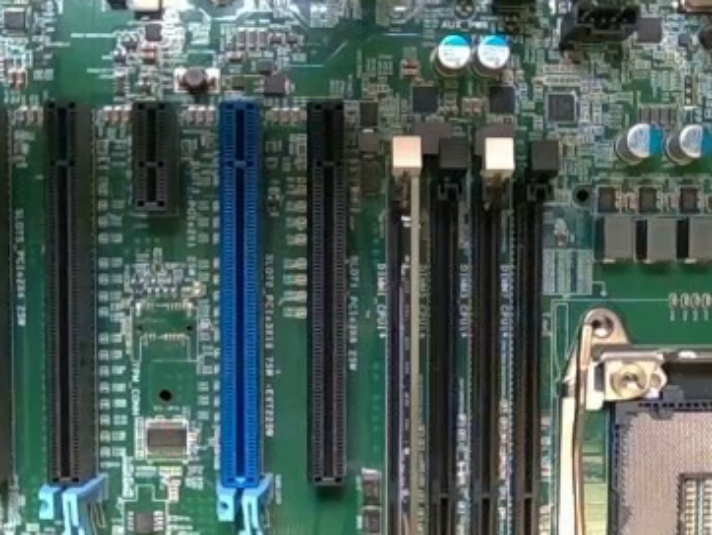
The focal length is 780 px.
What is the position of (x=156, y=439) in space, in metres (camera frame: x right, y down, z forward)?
(-0.049, 0.042, 0.188)

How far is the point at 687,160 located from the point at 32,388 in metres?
0.169

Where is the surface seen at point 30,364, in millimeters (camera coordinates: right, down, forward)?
(-80, 24, 188)

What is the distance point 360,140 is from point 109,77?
63 mm

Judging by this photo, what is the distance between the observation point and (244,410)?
0.182 m

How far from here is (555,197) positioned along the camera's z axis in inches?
7.56

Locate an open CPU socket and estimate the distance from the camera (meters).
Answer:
(709, 512), 0.190 meters

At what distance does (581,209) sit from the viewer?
7.56 inches

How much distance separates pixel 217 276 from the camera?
0.190m

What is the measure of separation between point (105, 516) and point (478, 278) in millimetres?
109

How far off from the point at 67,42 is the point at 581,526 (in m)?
0.173

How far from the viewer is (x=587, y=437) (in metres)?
0.190

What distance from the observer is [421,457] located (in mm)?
188

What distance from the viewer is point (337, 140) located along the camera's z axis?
0.184 meters

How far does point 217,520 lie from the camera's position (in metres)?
0.188

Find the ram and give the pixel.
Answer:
(414, 416)
